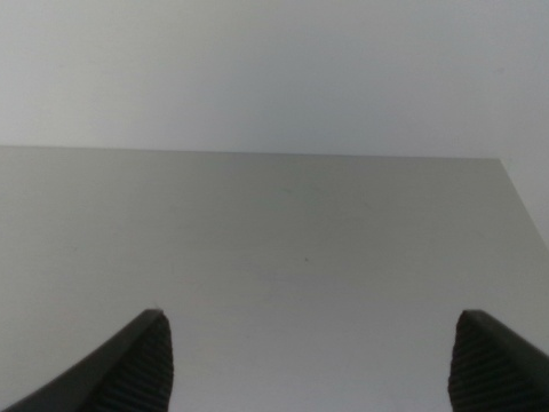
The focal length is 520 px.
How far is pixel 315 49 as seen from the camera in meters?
0.599

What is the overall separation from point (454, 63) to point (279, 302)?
35.0 cm

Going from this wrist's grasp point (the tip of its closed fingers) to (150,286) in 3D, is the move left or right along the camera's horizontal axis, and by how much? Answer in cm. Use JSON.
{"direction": "left", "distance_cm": 12.2}

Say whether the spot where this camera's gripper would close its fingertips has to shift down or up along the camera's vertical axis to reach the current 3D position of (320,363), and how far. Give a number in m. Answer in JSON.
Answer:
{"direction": "down", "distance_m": 0.088}

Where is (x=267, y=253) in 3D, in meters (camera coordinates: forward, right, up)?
(0.507, -0.007, -0.047)

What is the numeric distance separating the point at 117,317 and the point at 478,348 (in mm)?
385

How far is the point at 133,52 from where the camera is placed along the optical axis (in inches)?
24.52

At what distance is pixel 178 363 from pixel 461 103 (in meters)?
0.441

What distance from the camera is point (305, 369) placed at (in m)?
0.389

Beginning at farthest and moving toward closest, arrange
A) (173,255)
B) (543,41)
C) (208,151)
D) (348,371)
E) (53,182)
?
1. (208,151)
2. (53,182)
3. (543,41)
4. (173,255)
5. (348,371)

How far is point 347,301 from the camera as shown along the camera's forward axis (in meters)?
0.447

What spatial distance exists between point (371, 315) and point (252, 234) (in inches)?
6.25

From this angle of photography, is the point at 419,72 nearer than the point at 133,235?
No

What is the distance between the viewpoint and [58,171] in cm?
65.3

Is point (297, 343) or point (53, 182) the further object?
point (53, 182)

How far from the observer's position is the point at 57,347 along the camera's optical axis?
416 millimetres

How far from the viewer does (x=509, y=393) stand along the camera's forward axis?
0.091m

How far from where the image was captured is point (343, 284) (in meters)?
0.466

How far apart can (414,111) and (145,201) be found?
338mm

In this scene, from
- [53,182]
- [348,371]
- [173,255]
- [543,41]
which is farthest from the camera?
[53,182]

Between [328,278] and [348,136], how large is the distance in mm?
244

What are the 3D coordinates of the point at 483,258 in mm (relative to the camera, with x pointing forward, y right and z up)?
(491, 199, -50)

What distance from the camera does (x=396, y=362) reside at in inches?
15.40

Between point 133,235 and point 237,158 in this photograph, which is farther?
point 237,158

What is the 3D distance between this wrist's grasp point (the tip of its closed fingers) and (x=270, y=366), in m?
0.289

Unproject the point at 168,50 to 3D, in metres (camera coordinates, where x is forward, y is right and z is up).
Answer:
(0.617, -0.125, 0.184)

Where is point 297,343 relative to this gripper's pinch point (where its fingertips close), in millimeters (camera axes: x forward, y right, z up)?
(292, 9, -78)
